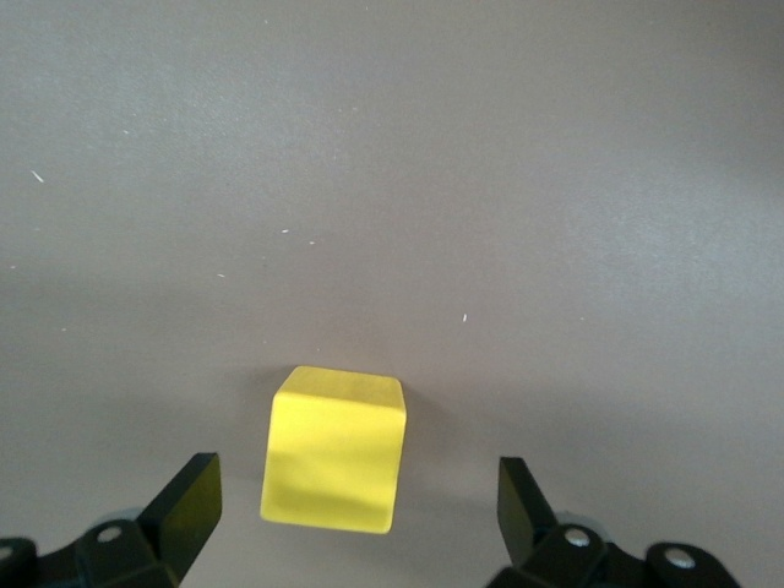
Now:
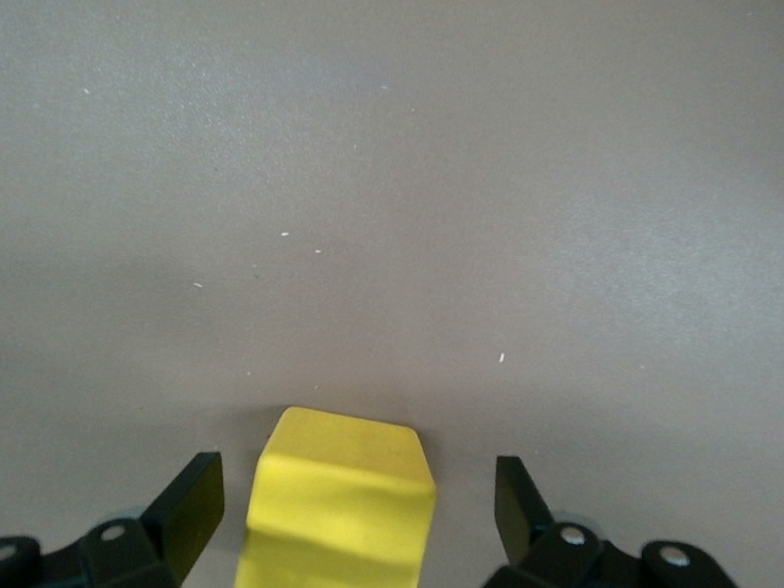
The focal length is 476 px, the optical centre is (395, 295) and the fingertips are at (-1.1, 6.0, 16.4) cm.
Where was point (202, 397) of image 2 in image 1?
[230, 363]
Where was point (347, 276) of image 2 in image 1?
[336, 261]
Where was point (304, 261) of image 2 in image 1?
[302, 251]
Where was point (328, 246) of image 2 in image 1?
[320, 238]
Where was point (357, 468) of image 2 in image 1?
[345, 399]
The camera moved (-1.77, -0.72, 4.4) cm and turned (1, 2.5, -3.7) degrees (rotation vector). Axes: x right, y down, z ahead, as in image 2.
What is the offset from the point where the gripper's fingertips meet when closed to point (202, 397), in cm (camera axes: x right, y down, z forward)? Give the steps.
In image 1: (230, 363)
Lens distortion: small
With the camera's turn undone = (230, 363) rotated by (-1, -2.5, 3.7) degrees = (202, 361)
Disparity in y = 361 − 397 = -36 px
Pixels from centre = 361 − 295 = 66 px
Depth = (focal length × move down − pixels from centre × move ahead) / disparity = (476 × (-0.72) − 66 × 4.4) / (-36) = (-342.72 − 290.4) / (-36) = -633.12 / (-36) = 17.6 cm
Right of the camera = (x − centre x) × depth / focal length = (202 − 395) × 17.6 / 476 = -7.1 cm
Down from the camera = (y − centre y) × depth / focal length = (397 − 295) × 17.6 / 476 = 3.8 cm
Offset = (right, down, depth) − fingertips = (-7.1, 3.8, 17.6) − (-1.1, 6.0, 16.4) = (-6.0, -2.2, 1.2) cm
Is that point where the fingertips would close? no
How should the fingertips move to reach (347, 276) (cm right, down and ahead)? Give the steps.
In image 1: (336, 261)
Lens distortion: small
With the camera's turn undone = (336, 261) rotated by (-1, -2.5, 3.7) degrees = (317, 265)
Disparity in x = 317 − 347 = -30 px
Pixels from centre = 317 − 395 = -78 px
Depth = (focal length × move right − pixels from centre × move ahead) / disparity = (476 × (-1.77) − (-78) × 4.4) / (-30) = (-842.52 − (-343.2)) / (-30) = -499.32 / (-30) = 16.6 cm
Right of the camera = (x − centre x) × depth / focal length = (347 − 395) × 16.6 / 476 = -1.7 cm
Down from the camera = (y − centre y) × depth / focal length = (276 − 295) × 16.6 / 476 = -0.7 cm
Offset = (right, down, depth) − fingertips = (-1.7, -0.7, 16.6) − (-1.1, 6.0, 16.4) = (-0.6, -6.7, 0.2) cm
Is that point where the fingertips would close? no
